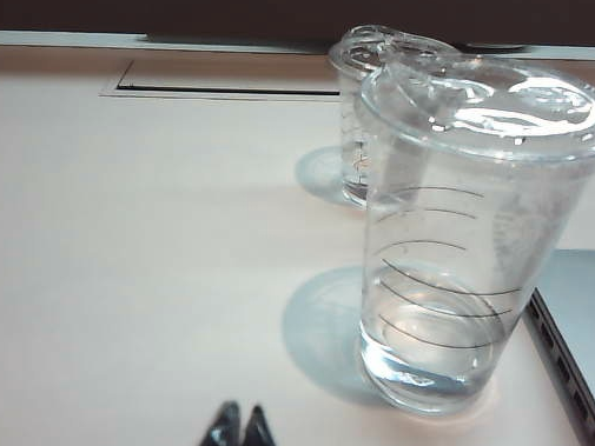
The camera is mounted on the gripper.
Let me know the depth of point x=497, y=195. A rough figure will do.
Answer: around 18 cm
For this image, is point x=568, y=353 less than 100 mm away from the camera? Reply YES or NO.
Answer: NO
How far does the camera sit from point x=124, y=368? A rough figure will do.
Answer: around 27 cm
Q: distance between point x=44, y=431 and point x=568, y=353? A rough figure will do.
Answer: around 25 cm
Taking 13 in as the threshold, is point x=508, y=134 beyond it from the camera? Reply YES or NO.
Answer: NO
